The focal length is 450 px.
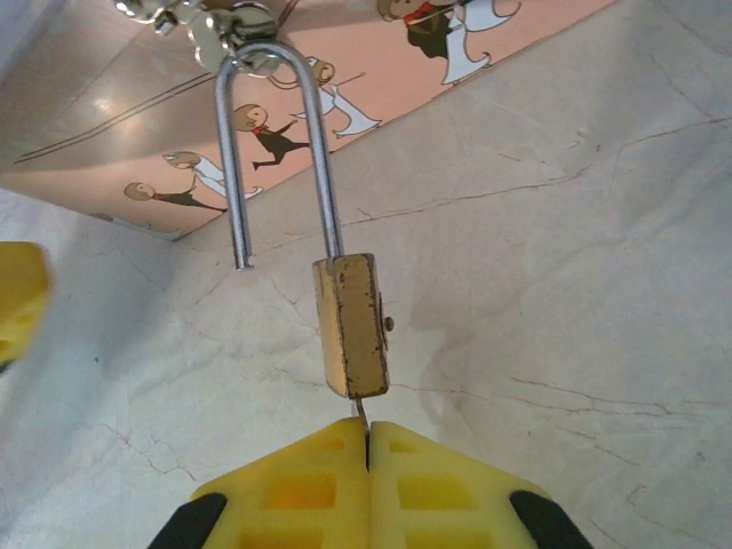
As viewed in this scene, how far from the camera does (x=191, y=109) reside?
0.419 feet

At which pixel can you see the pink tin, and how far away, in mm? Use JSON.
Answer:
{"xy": [378, 70], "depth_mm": 122}

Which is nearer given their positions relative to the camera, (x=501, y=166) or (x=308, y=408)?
(x=501, y=166)

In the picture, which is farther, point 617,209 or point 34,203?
point 34,203

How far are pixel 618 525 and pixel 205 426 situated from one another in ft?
0.441

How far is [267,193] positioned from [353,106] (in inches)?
2.21

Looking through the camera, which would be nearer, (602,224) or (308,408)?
(602,224)

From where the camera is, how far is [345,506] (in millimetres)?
61

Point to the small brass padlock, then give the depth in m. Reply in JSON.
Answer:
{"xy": [352, 326], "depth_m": 0.080}

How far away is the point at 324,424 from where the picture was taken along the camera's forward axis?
13.5 centimetres

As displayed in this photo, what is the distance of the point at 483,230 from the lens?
119 mm

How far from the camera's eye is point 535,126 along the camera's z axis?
11.6 centimetres

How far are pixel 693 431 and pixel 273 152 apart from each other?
0.444 ft

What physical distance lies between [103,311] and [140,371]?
55 millimetres

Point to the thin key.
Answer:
(361, 410)

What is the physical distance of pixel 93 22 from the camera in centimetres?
9.8

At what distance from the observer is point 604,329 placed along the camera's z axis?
97 millimetres

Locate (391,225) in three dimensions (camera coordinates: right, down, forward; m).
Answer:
(0.009, -0.015, 0.136)

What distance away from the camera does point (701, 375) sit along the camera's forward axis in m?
0.085

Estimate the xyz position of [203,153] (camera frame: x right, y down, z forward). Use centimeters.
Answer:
(-5.2, -4.0, 14.8)
